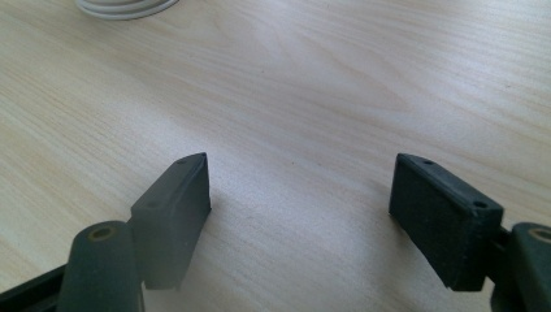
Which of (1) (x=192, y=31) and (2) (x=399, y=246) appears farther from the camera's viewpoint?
(1) (x=192, y=31)

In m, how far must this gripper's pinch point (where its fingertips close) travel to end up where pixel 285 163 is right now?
0.007

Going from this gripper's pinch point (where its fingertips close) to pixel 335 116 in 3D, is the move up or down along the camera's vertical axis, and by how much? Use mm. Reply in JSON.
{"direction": "up", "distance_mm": 24}

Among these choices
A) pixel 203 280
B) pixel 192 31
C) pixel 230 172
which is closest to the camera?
pixel 203 280

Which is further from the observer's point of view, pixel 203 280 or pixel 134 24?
pixel 134 24

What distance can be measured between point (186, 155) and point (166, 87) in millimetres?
41

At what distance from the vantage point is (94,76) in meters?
0.142

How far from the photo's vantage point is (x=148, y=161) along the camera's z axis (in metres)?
0.117

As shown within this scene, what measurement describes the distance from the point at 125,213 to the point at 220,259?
0.041 meters

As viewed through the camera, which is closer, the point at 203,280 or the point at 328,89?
the point at 203,280

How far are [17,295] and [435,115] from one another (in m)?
0.150

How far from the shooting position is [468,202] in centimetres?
6.2

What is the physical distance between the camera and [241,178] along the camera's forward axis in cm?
11.3

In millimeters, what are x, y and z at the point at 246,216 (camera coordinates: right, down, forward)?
(-11, 23, 105)

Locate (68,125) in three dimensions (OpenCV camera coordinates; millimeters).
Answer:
(-94, -14, 127)

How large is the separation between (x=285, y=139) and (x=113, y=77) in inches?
3.69

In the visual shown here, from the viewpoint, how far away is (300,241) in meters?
0.101

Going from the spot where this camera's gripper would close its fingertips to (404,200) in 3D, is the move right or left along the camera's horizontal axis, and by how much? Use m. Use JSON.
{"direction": "right", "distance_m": 0.029}

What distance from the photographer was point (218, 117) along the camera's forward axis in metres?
0.128

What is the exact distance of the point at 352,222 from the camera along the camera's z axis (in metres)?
0.104

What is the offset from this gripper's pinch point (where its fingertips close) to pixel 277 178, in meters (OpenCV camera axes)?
(-0.008, 0.003, 0.001)

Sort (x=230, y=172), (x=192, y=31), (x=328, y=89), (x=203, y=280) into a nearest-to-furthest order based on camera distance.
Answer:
(x=203, y=280), (x=230, y=172), (x=328, y=89), (x=192, y=31)

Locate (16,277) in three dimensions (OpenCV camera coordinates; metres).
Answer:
(-0.088, 0.041, 0.095)

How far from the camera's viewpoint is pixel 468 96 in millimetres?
133

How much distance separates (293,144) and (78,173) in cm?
8.9

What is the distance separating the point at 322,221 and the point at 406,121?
2.41 inches

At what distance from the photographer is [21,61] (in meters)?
0.148
